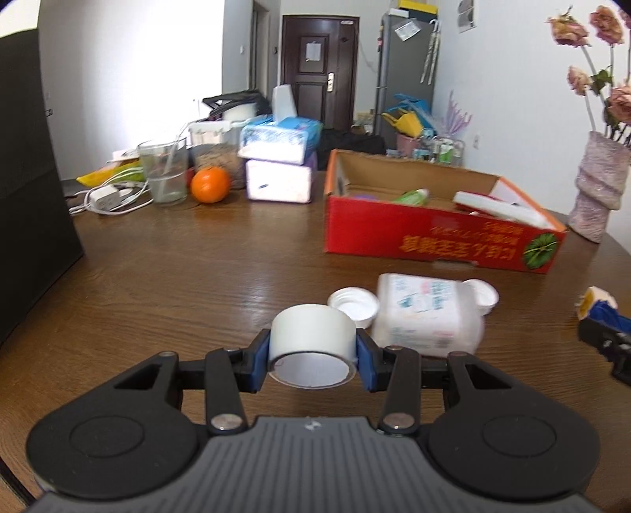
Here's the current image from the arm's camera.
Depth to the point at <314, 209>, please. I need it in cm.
44.0 centimeters.
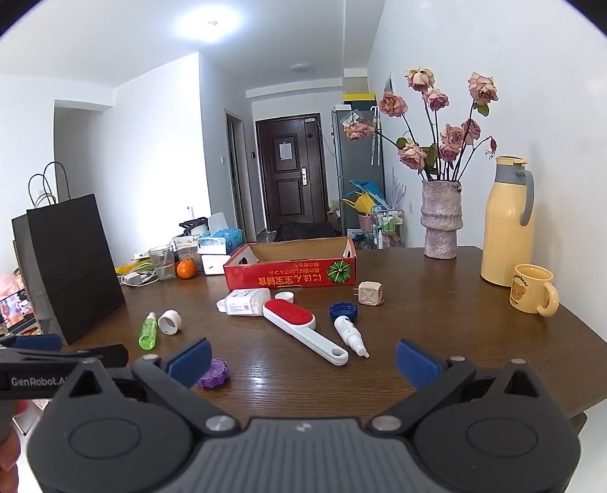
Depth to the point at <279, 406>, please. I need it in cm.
31.6 centimeters.
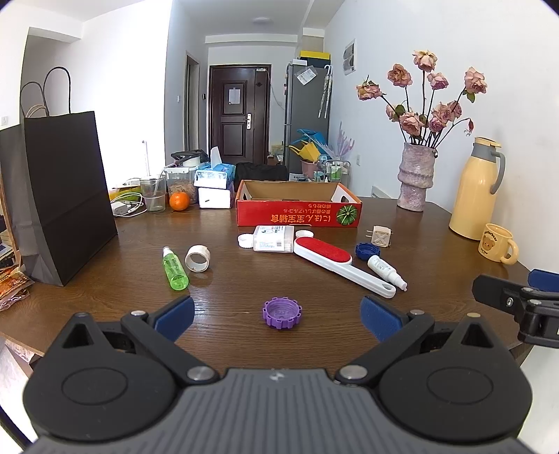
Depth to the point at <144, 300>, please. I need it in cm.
37.9 centimeters.
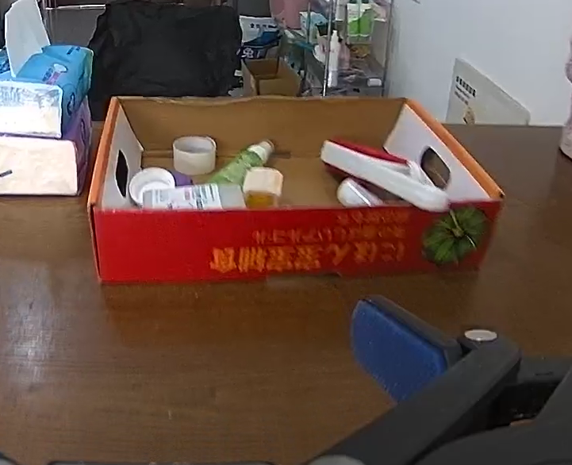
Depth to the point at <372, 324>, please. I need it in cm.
13.8 centimeters.
